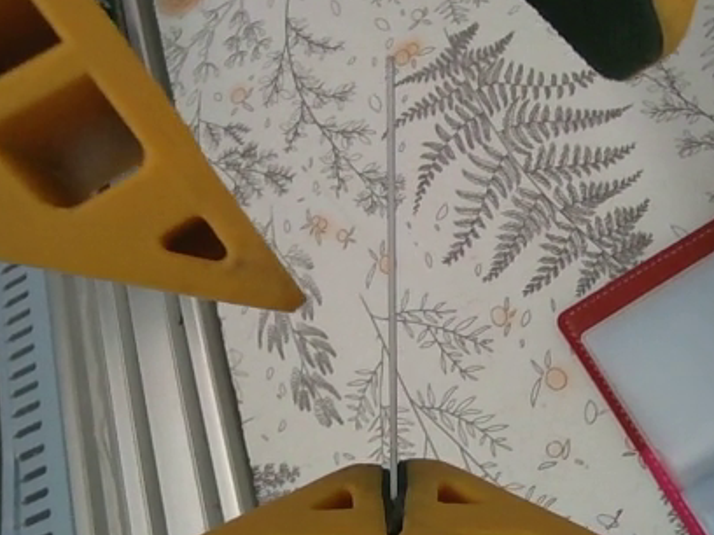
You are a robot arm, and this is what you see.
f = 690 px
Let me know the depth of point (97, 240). The depth is 2.7 in.
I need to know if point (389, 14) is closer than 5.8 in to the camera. Nope.
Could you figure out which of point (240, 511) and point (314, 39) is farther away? Point (314, 39) is further away.
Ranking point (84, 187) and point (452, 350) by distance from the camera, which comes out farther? It would be point (452, 350).
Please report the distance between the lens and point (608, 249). I'd estimate 10.7 in.
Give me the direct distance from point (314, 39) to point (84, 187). Around 12.0 in.
